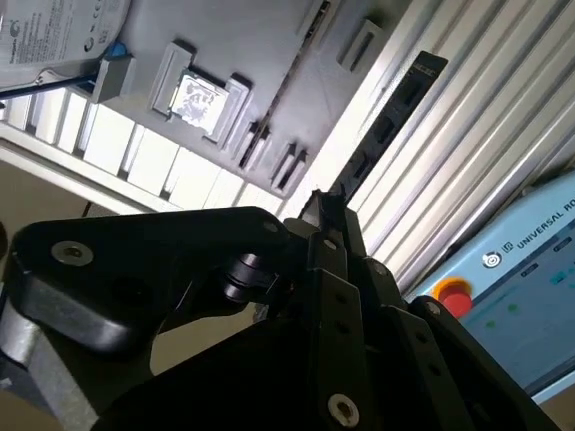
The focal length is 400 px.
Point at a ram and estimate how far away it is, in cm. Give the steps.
Position in the image: (401, 105)
Opposite edges: (340, 190), (434, 56)
Apparent size = √((434 - 340)² + (190 - 56)²) = 164 px
Real size ≈ 6.0 cm
Depth = focal length · real size / apparent size = 400 · 6.0 / 164 = 14.6 cm
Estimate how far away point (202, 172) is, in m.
0.351
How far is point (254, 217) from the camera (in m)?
0.110
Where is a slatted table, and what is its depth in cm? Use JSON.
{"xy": [521, 111], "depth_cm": 32.4}
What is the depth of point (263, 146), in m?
0.331
